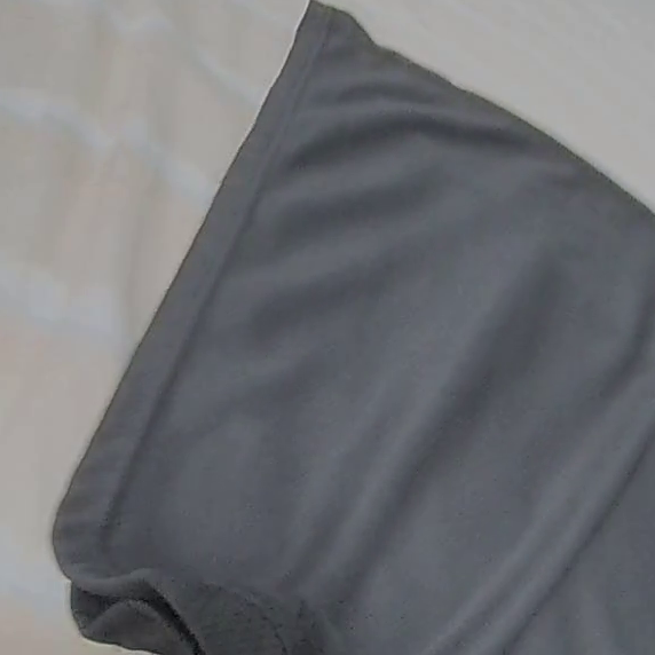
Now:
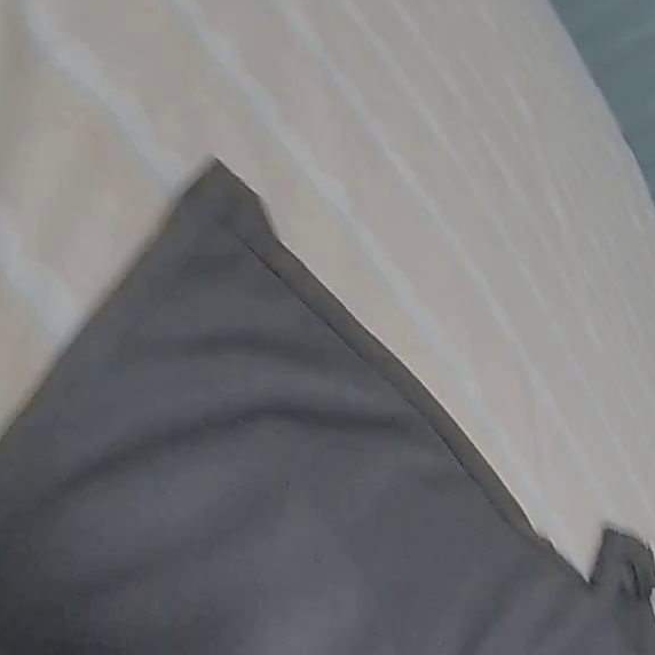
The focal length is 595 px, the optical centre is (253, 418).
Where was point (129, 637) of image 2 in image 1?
[364, 246]
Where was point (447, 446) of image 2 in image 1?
[565, 159]
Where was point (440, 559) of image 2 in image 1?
[593, 232]
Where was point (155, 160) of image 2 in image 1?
[274, 18]
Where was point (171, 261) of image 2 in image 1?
[309, 59]
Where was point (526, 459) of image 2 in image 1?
[650, 184]
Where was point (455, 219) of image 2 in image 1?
[510, 29]
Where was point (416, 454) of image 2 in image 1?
[539, 161]
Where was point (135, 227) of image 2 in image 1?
[279, 50]
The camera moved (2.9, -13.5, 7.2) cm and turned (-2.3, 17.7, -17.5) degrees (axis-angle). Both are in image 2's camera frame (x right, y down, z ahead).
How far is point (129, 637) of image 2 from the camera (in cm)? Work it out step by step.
In image 1: (364, 246)
Lens distortion: too large to triangulate
Depth by eye ≈ 16.2 cm
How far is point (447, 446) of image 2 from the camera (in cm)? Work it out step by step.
In image 1: (565, 159)
Lens distortion: too large to triangulate
Depth by eye ≈ 28.7 cm
